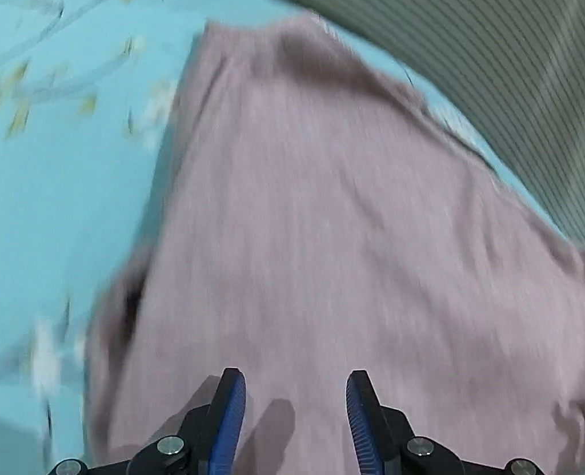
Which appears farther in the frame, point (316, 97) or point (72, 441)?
point (316, 97)

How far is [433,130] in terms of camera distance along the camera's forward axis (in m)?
0.26

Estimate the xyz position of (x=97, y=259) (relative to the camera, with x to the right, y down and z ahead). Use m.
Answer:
(-0.089, 0.007, 0.144)

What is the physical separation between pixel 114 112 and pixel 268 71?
10.1cm

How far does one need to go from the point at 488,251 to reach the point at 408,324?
110 mm

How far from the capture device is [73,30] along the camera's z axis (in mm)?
184

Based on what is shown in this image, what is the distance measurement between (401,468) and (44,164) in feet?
0.65

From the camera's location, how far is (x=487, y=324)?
0.684 feet

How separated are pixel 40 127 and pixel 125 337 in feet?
0.42

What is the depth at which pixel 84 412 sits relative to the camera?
0.11 meters

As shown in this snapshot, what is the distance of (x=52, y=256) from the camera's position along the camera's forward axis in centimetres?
13.4

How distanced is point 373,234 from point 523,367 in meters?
0.16

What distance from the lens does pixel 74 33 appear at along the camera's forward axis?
183 millimetres

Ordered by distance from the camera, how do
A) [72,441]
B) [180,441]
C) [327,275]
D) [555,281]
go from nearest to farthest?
[180,441] < [72,441] < [327,275] < [555,281]

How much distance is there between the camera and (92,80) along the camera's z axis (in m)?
0.18

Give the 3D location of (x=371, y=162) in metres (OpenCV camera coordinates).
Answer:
(0.051, -0.049, 0.223)

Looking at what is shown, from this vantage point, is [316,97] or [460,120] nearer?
[316,97]

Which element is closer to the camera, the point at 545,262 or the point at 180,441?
the point at 180,441

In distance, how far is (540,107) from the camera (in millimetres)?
282

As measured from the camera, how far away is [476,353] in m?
0.20

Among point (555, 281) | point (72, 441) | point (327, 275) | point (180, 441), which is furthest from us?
point (555, 281)

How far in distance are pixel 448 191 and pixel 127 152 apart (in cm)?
21.6

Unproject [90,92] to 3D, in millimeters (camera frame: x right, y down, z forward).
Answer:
(-119, -92, 174)
